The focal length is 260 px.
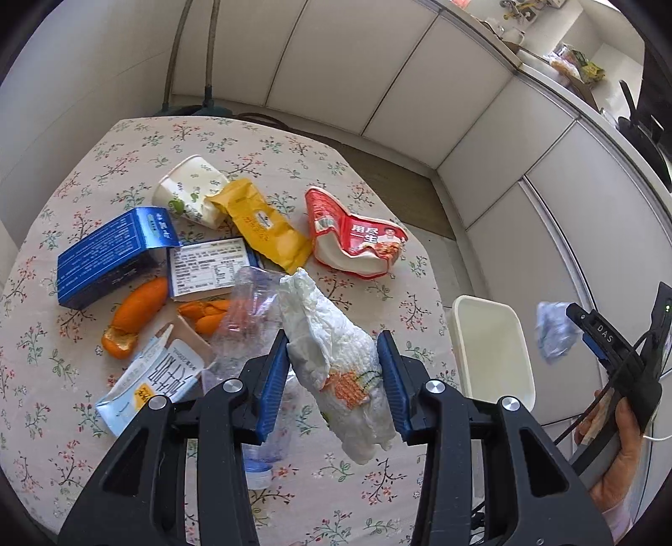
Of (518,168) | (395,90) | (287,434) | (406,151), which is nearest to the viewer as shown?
(287,434)

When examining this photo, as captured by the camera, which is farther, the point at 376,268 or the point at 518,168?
the point at 518,168

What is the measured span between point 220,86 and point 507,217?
112.0 centimetres

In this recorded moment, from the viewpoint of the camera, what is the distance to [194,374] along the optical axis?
170 millimetres

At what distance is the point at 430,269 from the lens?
0.398 m

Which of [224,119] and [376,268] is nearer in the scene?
[376,268]

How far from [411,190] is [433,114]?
35.0 cm

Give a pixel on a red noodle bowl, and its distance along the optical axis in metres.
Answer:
(357, 239), 0.314 metres

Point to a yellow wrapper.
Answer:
(265, 227)

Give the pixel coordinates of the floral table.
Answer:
(62,377)

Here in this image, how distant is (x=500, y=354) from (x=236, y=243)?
543 mm

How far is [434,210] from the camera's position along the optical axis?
1.043m

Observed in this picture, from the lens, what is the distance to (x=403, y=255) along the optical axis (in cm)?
38.6

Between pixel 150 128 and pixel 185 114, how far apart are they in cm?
43.0

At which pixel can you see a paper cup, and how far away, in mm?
(188,195), 246 mm

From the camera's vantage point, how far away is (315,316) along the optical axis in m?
0.113

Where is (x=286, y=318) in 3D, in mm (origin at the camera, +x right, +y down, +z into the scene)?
(-23, 20, 118)

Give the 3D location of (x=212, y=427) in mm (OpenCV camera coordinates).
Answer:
(-33, 42, 56)

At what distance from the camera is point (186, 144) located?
31.0 centimetres

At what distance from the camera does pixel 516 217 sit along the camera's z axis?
68.0cm

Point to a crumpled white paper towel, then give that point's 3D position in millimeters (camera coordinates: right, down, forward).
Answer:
(336, 361), at (0, 35, 100)

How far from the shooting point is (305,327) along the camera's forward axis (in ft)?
0.365

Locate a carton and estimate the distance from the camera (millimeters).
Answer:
[155,377], 159 millimeters
